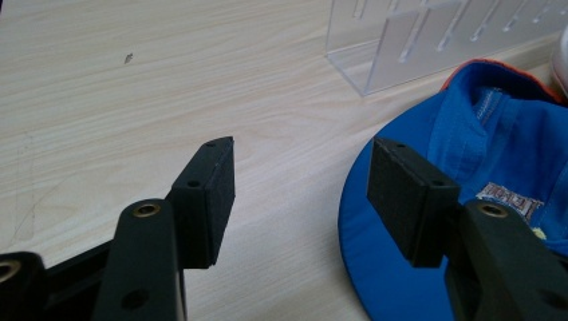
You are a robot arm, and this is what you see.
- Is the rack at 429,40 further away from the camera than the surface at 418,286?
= yes
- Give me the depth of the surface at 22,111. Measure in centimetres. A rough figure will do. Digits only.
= 22
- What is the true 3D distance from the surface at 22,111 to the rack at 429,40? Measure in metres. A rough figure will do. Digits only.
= 0.32
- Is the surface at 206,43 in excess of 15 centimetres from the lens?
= yes
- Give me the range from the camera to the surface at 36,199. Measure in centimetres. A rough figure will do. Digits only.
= 18
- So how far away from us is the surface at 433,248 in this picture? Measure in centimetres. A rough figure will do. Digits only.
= 8
